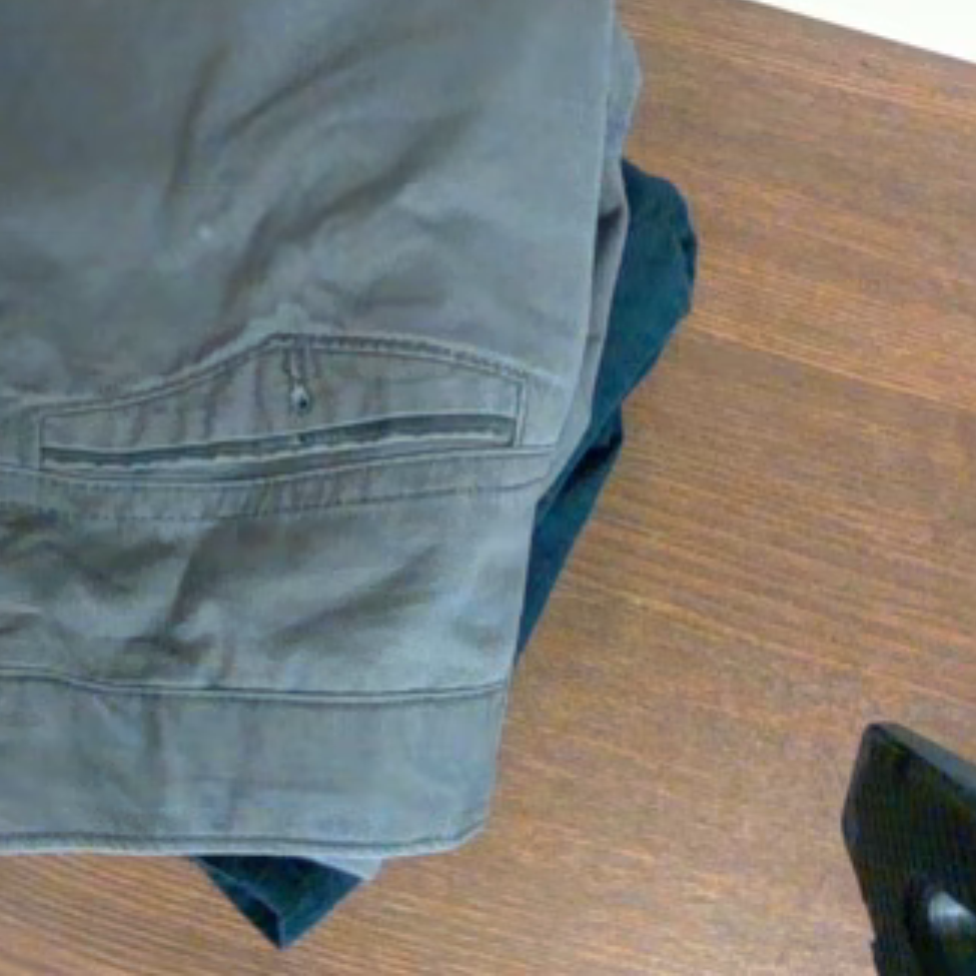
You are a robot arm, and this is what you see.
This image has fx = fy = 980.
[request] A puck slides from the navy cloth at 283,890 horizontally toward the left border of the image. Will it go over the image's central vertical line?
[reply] No
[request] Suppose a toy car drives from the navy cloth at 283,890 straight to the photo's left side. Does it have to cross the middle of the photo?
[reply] No
